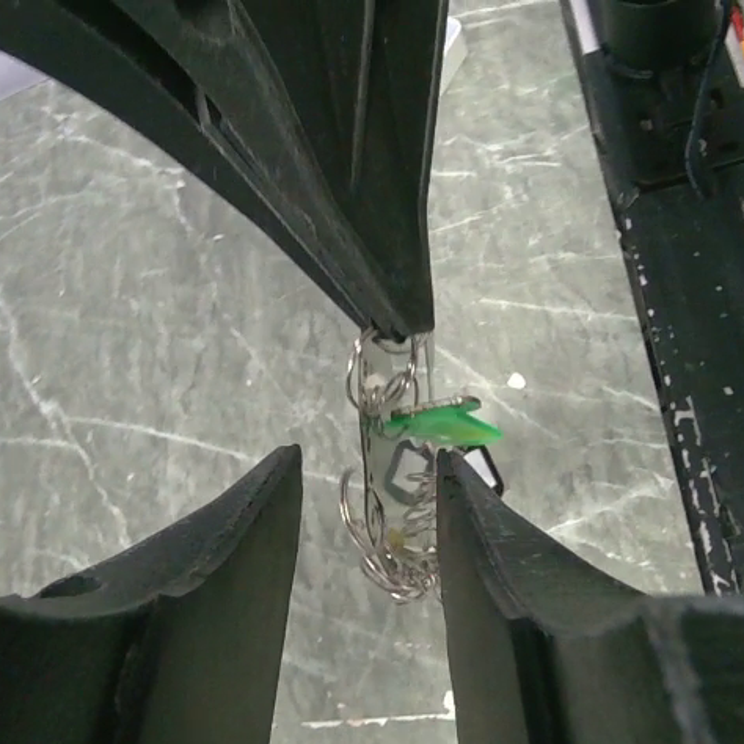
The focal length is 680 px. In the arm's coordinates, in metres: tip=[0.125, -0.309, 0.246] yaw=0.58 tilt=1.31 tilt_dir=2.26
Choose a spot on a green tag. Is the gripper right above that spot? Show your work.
Green tag: at (443, 423)
Spot straight below the gripper: (389, 475)
Error right in the image ≈ 0.014 m
Error up in the image ≈ 0.011 m
Image right, in the arm's axes = (cos(yaw), sin(yaw)) = (cos(0.58), sin(0.58)) = (0.836, 0.548)
Image up, in the arm's axes = (-sin(yaw), cos(yaw)) = (-0.548, 0.836)
Move = error right * image right + error up * image up = 0.014 * (0.836, 0.548) + 0.011 * (-0.548, 0.836) = (0.006, 0.017) m
New position = tip + move = (0.125, -0.309) + (0.006, 0.017) = (0.131, -0.292) m
Length of the move = sqrt(0.006^2 + 0.017^2) = 0.018 m
Lined up (within 0.02 m)? 0.018 < 0.02, so yes
